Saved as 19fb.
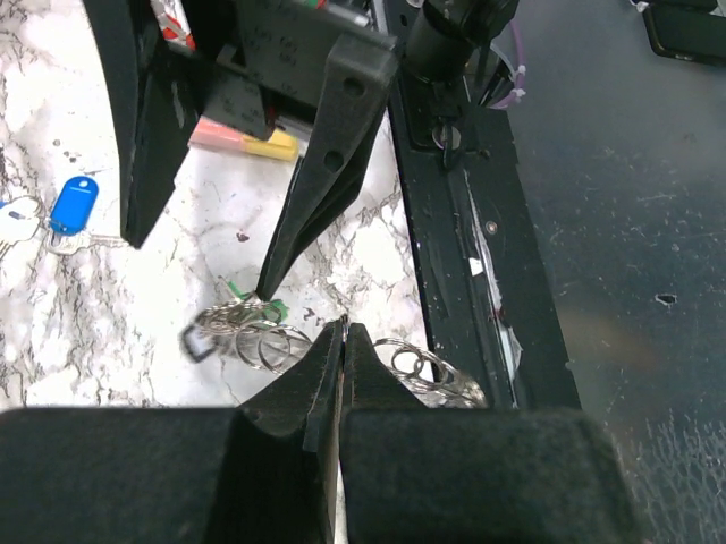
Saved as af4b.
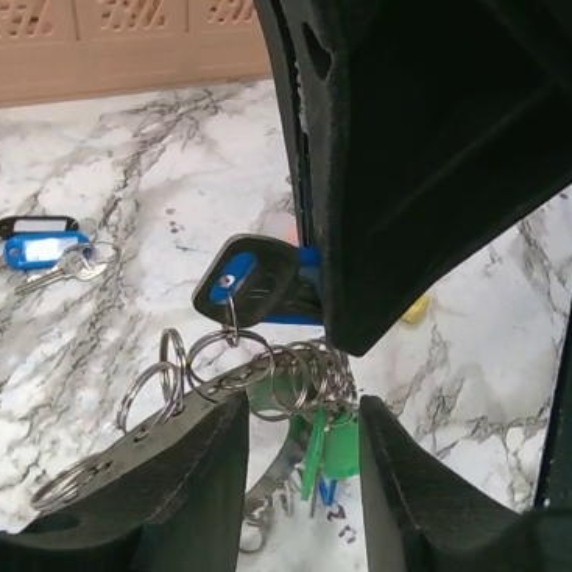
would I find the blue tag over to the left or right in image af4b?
left
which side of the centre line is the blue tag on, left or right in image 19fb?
left
